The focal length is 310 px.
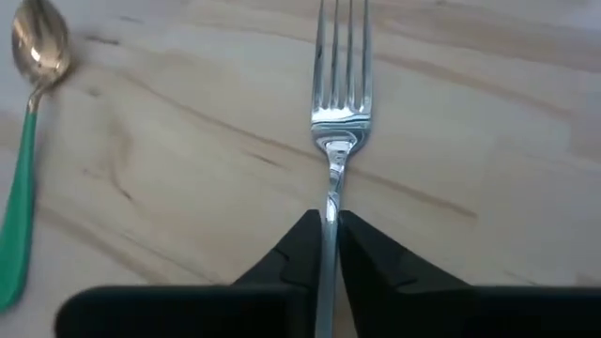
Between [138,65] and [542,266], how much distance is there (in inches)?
7.86

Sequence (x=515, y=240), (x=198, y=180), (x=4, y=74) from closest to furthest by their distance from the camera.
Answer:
(x=515, y=240), (x=198, y=180), (x=4, y=74)

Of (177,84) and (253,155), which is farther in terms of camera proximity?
(177,84)

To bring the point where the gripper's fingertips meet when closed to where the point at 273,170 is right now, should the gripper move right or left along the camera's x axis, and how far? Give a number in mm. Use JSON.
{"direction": "left", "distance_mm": 22}

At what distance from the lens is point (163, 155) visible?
0.445 feet

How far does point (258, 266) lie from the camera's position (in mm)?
66

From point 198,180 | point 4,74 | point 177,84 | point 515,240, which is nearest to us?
point 515,240

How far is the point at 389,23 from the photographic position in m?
0.154

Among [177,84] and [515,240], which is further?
[177,84]

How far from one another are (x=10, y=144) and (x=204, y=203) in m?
0.112

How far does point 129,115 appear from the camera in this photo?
0.149 m

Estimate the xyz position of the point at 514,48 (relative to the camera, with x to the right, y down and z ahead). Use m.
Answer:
(0.097, -0.056, 0.137)

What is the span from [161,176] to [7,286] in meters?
0.068

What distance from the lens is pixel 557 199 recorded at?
10.5 cm

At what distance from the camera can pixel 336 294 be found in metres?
0.096

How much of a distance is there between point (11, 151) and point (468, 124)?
8.33 inches

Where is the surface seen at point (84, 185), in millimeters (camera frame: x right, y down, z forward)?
(-96, 7, 134)

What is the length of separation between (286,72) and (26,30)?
14.4cm

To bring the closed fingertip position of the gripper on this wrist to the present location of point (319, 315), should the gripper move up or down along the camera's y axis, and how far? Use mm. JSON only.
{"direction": "down", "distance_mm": 26}

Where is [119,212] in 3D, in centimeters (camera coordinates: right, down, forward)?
(-7.5, 1.8, 12.5)

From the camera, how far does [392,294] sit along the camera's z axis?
5.9 centimetres

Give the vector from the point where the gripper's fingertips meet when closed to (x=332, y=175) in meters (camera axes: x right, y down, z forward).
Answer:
(0.001, -0.017, 0.006)

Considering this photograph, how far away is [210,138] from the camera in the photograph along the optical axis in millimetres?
136

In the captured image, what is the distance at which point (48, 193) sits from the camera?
13.4 centimetres

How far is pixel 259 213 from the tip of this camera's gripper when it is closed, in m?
0.027

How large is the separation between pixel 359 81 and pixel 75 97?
14.6 cm
